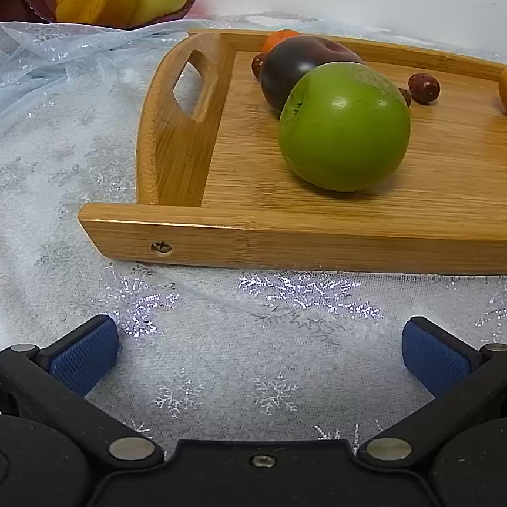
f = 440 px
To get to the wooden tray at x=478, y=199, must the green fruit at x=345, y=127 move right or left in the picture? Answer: right
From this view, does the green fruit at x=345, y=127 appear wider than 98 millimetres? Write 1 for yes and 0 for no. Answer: 0
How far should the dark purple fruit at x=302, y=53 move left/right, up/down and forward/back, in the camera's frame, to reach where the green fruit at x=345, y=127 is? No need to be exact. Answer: 11 millimetres to the right, then 55 millimetres down, then 60 millimetres back
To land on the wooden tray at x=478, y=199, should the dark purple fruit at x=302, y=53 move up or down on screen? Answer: down
